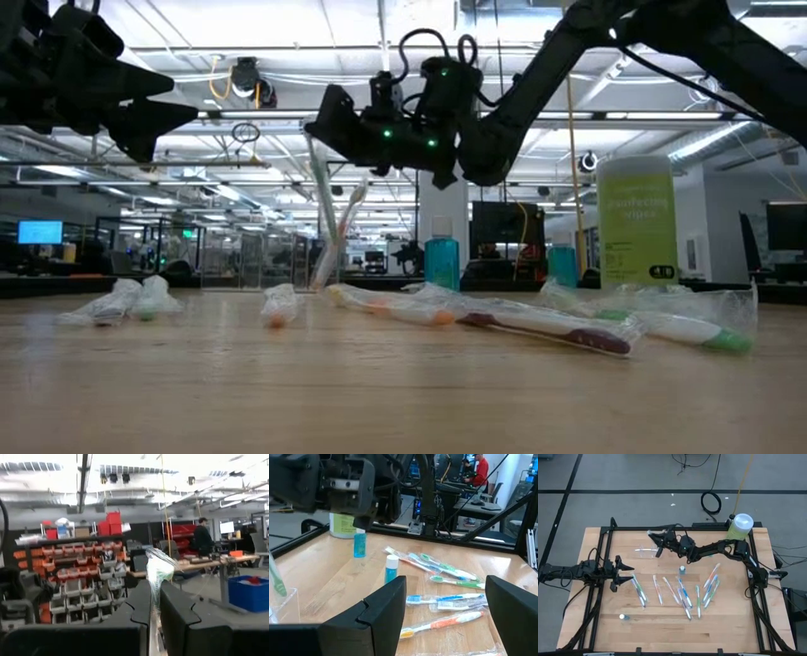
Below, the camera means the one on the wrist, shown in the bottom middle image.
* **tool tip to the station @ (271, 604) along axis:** 10 centimetres.
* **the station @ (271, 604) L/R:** Left.
